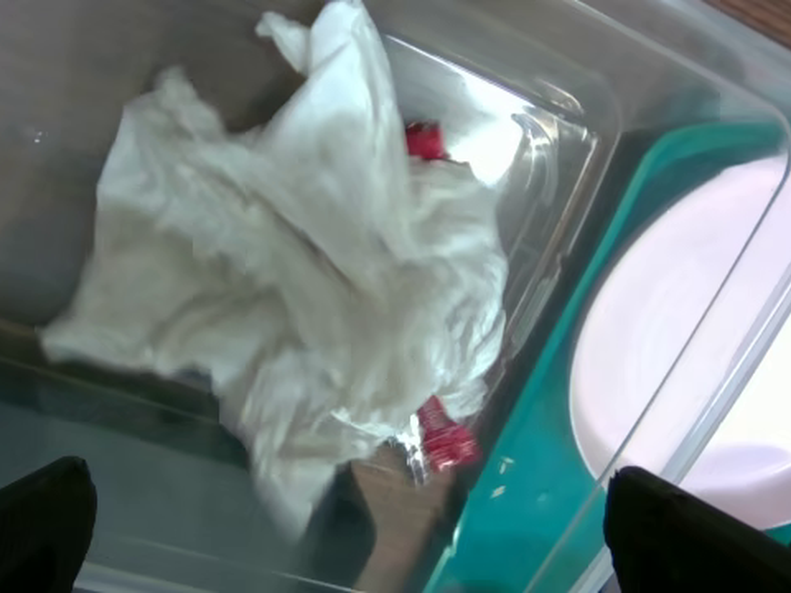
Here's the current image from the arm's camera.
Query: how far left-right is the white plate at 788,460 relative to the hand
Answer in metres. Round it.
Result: 0.22 to the right
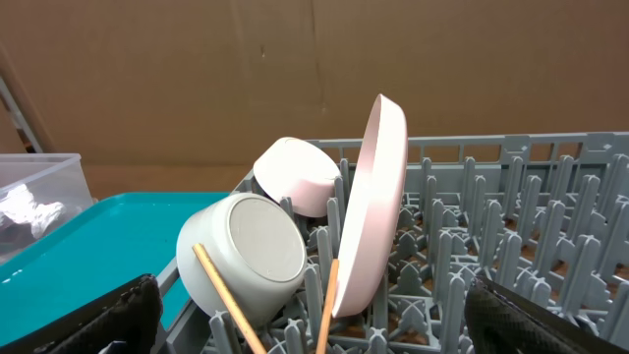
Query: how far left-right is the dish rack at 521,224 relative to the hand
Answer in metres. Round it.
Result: 0.24 to the right
